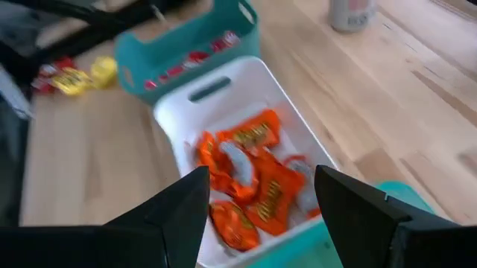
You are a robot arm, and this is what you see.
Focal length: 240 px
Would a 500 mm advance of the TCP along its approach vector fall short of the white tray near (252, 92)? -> No.
